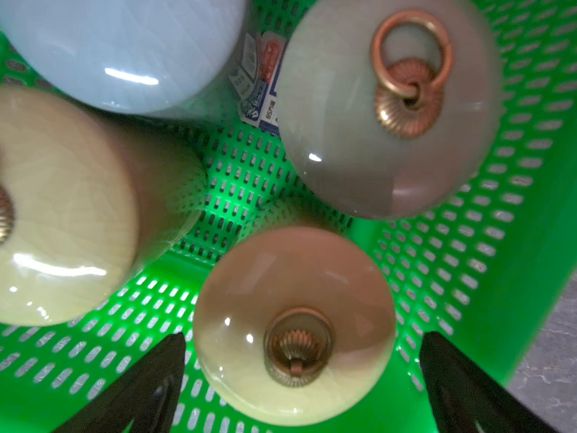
Question: Could you tell me whether the cream tea canister @ (294, 324) would fit into a gap 50 mm wide? Return a boolean.
Answer: false

Question: Estimate the distance from the camera to the cream tea canister @ (294, 324). Report lengths in mm.
Answer: 83

